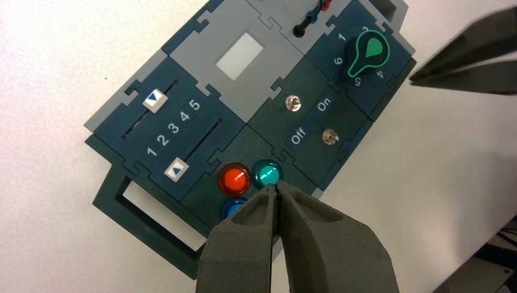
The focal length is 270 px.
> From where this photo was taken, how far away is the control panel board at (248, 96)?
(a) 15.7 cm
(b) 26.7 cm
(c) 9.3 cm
b
